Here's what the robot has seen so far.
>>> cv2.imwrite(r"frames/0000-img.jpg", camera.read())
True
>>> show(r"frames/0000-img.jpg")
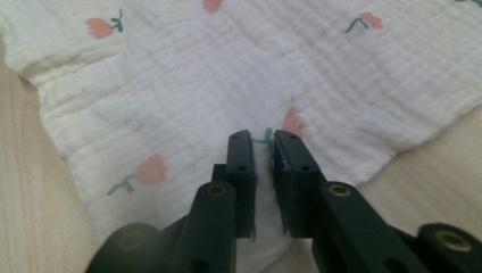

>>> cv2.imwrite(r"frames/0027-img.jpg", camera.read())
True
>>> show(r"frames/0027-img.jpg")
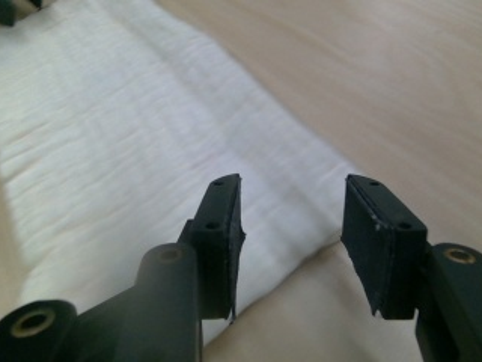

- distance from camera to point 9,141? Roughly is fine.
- 21 centimeters
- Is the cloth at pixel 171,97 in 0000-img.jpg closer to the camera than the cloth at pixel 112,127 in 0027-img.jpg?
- yes
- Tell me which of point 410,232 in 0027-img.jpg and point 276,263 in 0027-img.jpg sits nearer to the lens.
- point 410,232 in 0027-img.jpg
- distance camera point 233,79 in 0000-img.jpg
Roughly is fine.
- 12 centimeters
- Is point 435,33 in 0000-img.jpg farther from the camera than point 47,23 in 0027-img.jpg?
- no
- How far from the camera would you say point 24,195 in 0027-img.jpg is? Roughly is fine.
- 18 centimeters
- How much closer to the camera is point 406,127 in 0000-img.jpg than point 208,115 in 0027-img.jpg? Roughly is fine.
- 7 centimeters
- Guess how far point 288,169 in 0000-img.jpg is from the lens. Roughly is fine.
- 7 centimeters
